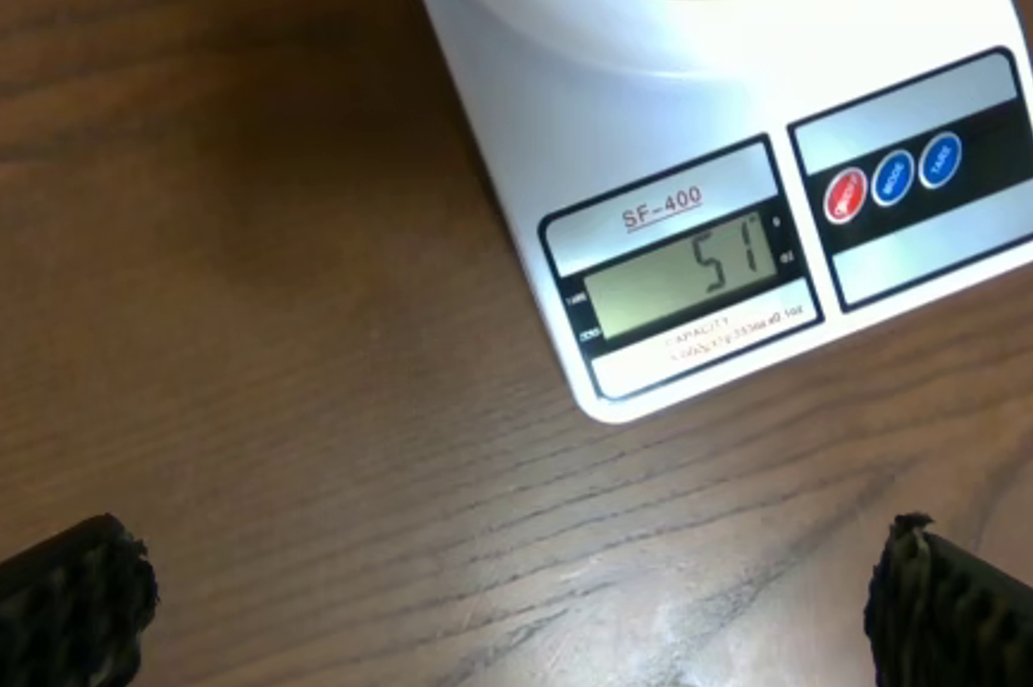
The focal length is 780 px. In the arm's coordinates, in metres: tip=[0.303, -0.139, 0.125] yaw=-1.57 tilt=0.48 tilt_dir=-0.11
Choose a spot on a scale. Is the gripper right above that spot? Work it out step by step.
Scale: at (776, 172)
Where the gripper would land: (488, 425)
Offset right in the image ≈ 0.076 m
Offset up in the image ≈ 0.072 m
Image right, in the arm's axes = (cos(yaw), sin(yaw)) = (cos(-1.57), sin(-1.57)) = (0.001, -1.000)
Image up, in the arm's axes = (-sin(yaw), cos(yaw)) = (1.000, 0.001)
Move = offset right × image right + offset up × image up = 0.076 × (0.001, -1.000) + 0.072 × (1.000, 0.001) = (0.072, -0.076) m
New position = tip + move = (0.303, -0.139) + (0.072, -0.076) = (0.375, -0.215) m
Length of the move = √(0.072² + (-0.076)²) = 0.105 m
Lined up (within 0.02 m)? 0.105 ≥ 0.02, so no
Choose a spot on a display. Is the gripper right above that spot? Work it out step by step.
Display: at (716, 261)
Where the gripper would land: (488, 425)
Offset right in the image ≈ 0.061 m
Offset up in the image ≈ 0.048 m
Image right, in the arm's axes = (cos(yaw), sin(yaw)) = (cos(-1.57), sin(-1.57)) = (0.001, -1.000)
Image up, in the arm's axes = (-sin(yaw), cos(yaw)) = (1.000, 0.001)
Move = offset right × image right + offset up × image up = 0.061 × (0.001, -1.000) + 0.048 × (1.000, 0.001) = (0.048, -0.061) m
New position = tip + move = (0.303, -0.139) + (0.048, -0.061) = (0.351, -0.200) m
Length of the move = √(0.048² + (-0.061)²) = 0.078 m
Lined up (within 0.02 m)? 0.078 ≥ 0.02, so no
